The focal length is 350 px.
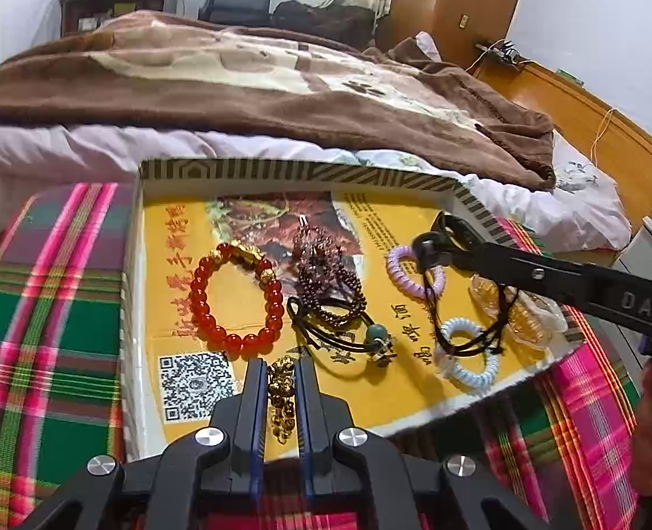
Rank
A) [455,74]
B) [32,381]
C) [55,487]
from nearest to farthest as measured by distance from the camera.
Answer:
[55,487] → [32,381] → [455,74]

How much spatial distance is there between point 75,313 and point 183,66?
69.8 cm

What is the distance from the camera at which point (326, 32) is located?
189.2 centimetres

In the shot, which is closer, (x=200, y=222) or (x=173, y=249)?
(x=173, y=249)

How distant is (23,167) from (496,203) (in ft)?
2.626

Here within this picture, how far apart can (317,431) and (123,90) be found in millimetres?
651

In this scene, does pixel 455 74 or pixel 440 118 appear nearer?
pixel 440 118

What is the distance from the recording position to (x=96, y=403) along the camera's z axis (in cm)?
13.8

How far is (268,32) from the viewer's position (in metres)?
1.424

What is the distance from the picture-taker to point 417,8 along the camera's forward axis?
5.662 ft

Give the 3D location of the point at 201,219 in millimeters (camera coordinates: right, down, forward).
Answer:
(-94, -35, 256)

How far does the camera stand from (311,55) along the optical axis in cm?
125.2

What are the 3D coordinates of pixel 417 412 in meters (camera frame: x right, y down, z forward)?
(0.055, 0.084, 0.188)

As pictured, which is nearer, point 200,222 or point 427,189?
point 200,222

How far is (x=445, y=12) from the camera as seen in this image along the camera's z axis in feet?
5.175

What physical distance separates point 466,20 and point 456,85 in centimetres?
71.1

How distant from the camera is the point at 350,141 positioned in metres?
0.580

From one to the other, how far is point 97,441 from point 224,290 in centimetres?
11.8

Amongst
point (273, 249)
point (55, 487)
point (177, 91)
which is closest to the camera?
point (55, 487)

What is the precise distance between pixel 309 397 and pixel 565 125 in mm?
1827

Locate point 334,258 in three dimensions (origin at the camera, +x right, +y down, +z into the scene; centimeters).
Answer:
(0.6, -0.5, 24.9)

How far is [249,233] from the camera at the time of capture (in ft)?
0.842

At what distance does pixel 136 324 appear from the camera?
174mm
